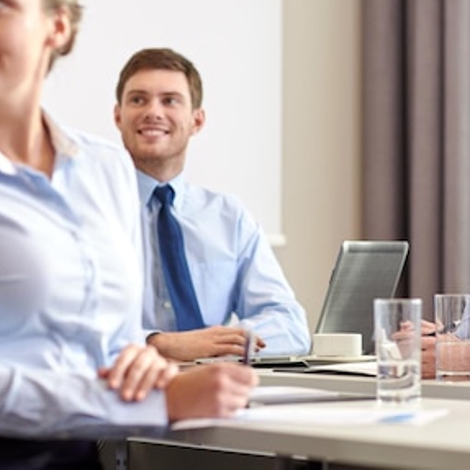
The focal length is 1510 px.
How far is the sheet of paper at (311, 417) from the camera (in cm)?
181.1
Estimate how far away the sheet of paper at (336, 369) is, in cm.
263.8
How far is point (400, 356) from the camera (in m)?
1.992
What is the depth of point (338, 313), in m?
3.302
